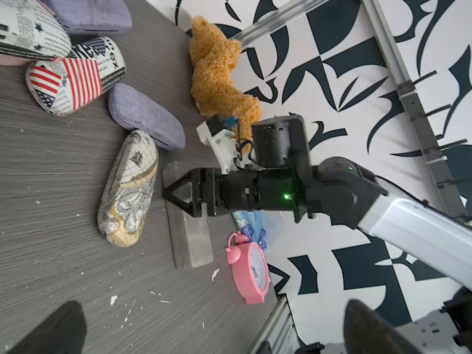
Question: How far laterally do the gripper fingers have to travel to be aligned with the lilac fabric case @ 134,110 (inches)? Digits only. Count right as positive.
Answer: -4.1

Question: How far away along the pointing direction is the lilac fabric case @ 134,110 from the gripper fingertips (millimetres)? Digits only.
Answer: 314

